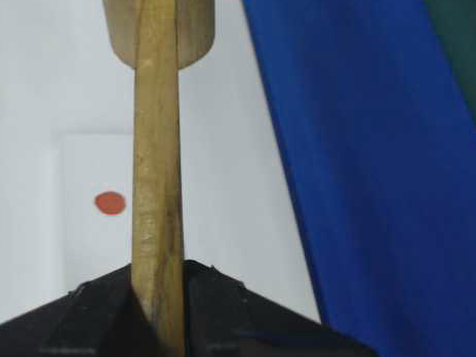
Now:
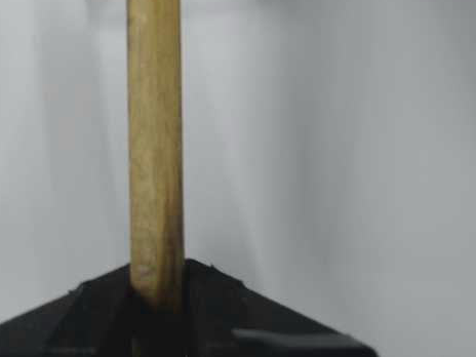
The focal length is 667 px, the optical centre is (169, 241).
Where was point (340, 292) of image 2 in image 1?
out of view
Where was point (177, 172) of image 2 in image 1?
moved
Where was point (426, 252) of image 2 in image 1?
out of view
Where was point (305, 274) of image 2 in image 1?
out of view
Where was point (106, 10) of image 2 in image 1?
out of view
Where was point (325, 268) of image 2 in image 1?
out of view
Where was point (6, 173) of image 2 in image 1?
out of view
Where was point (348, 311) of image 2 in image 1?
out of view
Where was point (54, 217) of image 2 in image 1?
out of view
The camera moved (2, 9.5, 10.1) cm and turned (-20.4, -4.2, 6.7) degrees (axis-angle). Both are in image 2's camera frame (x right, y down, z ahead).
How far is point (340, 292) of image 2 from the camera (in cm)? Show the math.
Match in image 1: out of view, so can't triangulate
Depth ≈ 20.9 cm
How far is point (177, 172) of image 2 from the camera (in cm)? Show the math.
Match in image 1: it moved, so can't triangulate
Depth ≈ 12.8 cm
